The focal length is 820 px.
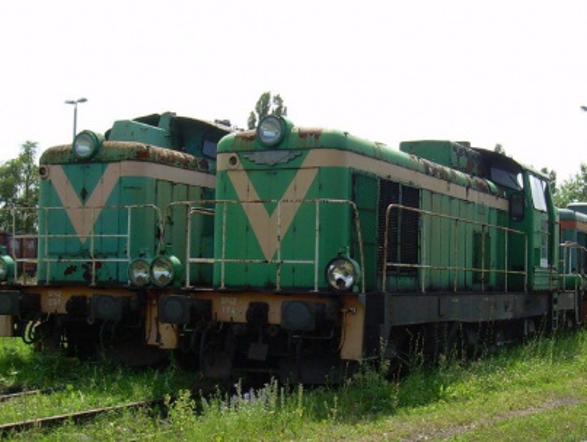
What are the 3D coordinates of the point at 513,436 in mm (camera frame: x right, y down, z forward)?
(1995, 1956, 7332)

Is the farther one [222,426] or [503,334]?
[503,334]

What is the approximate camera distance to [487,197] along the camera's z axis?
1325 cm

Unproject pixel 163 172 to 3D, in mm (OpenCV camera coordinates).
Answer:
(-1890, -699, 12160)

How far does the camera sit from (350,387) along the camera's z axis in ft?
30.0

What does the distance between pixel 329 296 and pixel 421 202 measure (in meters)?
2.94

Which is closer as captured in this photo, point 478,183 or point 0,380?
point 0,380

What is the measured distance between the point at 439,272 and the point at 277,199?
2.92 m

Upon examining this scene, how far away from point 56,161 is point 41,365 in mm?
3051

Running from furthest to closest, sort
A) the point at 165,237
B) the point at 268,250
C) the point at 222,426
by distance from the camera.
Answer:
the point at 165,237 > the point at 268,250 > the point at 222,426

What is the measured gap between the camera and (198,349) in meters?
10.5

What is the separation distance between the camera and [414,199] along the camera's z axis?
36.8 ft

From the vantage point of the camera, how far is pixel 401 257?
10.7 metres

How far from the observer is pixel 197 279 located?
1193cm

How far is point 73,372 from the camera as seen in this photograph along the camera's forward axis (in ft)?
36.4

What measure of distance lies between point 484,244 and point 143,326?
210 inches

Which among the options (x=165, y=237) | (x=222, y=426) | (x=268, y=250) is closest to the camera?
(x=222, y=426)

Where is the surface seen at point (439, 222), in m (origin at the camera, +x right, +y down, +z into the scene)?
(2.07, 0.02, 11.60)

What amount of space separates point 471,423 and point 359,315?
166cm

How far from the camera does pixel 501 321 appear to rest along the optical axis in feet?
44.7

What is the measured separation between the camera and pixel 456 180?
12.2m

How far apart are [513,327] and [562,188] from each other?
28.7 meters
